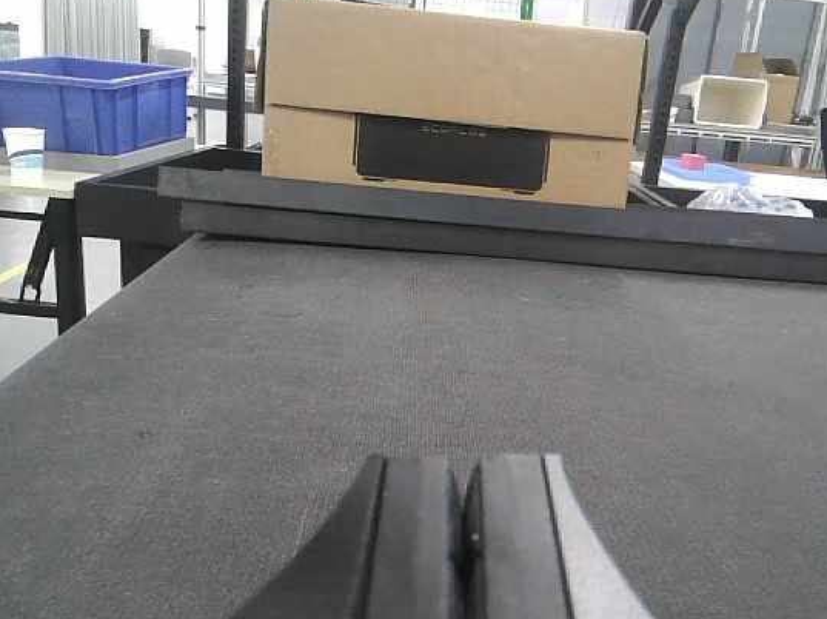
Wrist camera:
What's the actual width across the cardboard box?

21 cm

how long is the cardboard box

46 cm

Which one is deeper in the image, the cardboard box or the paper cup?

the paper cup

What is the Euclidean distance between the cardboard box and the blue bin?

85 cm

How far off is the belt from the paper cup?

118 cm

